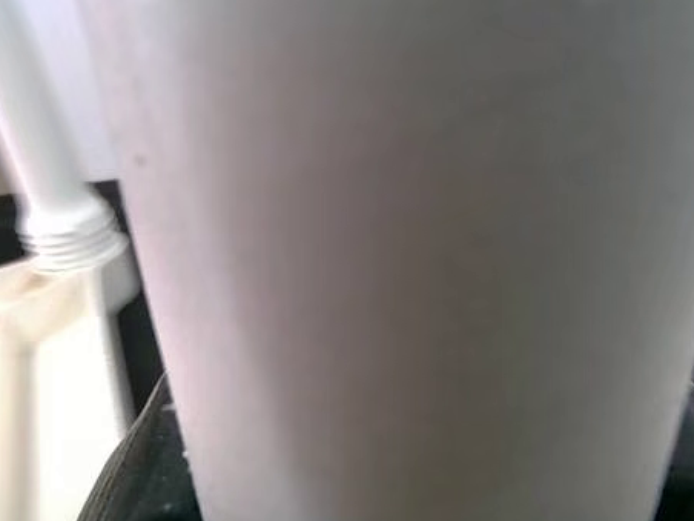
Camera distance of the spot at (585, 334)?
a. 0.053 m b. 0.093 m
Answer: a
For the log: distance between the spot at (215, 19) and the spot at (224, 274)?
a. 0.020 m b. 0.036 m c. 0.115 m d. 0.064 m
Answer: a
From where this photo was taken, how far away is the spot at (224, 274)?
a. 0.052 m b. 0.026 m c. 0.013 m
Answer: a
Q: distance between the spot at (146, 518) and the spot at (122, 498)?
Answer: 0.004 m
